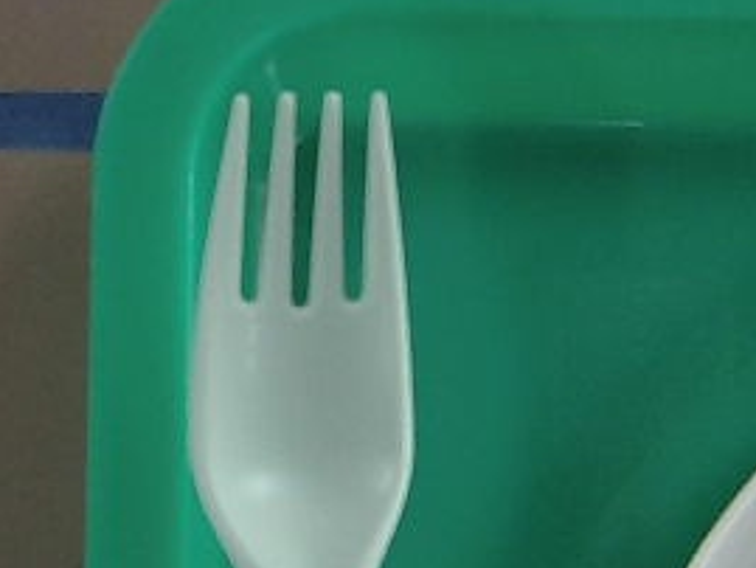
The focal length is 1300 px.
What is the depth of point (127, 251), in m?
0.180
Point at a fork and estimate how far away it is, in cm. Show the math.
Position in the image: (302, 381)
Edges: (214, 525), (394, 525)
Apparent span = 394 - 214 = 180 px
Physical span ≈ 2.1 cm
Depth = focal length × physical span / apparent span = 1300 × 2.1 / 180 = 15.2 cm
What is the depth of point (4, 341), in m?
0.212
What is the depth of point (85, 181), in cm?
21.4
